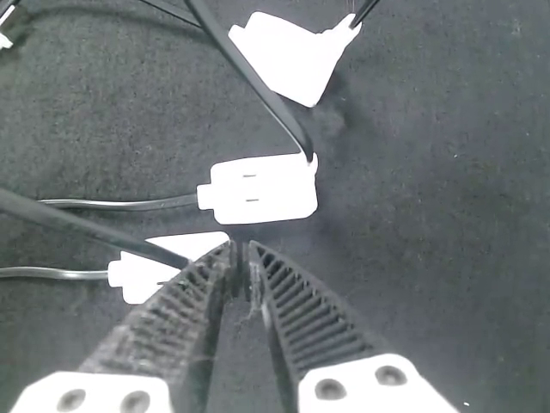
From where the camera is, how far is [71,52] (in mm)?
201

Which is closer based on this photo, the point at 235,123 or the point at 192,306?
the point at 192,306

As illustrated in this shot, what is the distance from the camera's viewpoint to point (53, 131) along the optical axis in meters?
0.195

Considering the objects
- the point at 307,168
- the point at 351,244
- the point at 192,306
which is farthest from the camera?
the point at 351,244

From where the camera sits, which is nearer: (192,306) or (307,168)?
(192,306)

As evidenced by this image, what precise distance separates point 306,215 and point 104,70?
12.7cm

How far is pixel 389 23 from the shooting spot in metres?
0.212

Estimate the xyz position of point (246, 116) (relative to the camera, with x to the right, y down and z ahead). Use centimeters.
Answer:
(-1.2, -4.3, 20.1)

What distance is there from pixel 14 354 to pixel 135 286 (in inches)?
2.66

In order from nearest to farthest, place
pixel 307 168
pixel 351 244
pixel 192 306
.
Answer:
pixel 192 306 → pixel 307 168 → pixel 351 244

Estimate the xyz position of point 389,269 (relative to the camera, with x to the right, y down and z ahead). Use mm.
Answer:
(60, 34, 195)

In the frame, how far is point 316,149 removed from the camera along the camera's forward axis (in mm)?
201

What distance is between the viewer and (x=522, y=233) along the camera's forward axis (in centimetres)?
20.1

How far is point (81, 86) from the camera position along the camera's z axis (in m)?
0.199

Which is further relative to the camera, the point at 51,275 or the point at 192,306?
the point at 51,275

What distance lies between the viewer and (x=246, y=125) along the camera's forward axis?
20.1 centimetres

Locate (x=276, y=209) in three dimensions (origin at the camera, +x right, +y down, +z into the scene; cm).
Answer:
(0.3, 0.4, 17.9)

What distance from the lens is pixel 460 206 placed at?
201 millimetres

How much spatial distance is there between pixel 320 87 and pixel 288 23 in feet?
0.117

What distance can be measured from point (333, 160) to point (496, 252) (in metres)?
0.095

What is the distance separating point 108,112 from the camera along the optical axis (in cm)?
19.8

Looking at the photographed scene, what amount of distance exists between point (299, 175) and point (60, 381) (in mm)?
124

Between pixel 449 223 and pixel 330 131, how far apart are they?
0.077 meters
